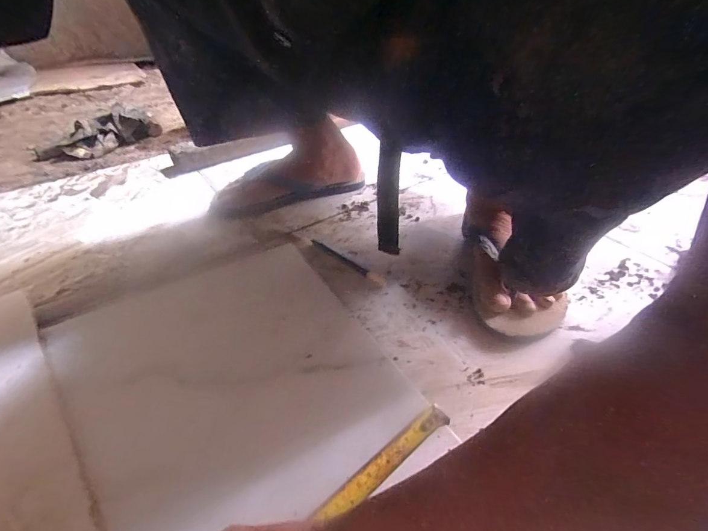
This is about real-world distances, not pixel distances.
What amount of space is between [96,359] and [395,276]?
32.6 cm

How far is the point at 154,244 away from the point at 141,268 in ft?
0.186

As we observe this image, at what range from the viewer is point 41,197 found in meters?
0.623

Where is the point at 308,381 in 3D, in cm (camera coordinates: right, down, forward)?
(-4.1, 10.5, 33.6)

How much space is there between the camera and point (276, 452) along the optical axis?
28.9cm

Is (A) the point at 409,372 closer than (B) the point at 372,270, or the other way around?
(A) the point at 409,372

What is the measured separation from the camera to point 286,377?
0.339 meters

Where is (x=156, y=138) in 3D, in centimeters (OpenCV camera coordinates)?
(-48.7, -31.2, 90.9)

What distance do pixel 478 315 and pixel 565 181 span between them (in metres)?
0.174

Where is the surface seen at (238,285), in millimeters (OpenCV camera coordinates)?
(-140, 24, 452)

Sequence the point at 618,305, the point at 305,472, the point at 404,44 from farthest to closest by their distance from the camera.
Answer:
the point at 618,305 → the point at 404,44 → the point at 305,472

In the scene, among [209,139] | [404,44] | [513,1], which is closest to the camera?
[513,1]

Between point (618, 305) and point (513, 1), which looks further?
point (618, 305)

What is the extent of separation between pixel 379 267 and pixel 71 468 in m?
0.344

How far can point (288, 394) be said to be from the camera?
328 mm

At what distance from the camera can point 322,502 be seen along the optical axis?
263mm

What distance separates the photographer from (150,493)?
26.6cm

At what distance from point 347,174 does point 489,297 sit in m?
0.310

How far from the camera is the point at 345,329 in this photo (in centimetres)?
38.6

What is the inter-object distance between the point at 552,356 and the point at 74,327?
1.615 feet

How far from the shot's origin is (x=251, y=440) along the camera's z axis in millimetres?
297

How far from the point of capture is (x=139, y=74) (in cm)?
138.8

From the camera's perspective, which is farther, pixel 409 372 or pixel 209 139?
pixel 209 139
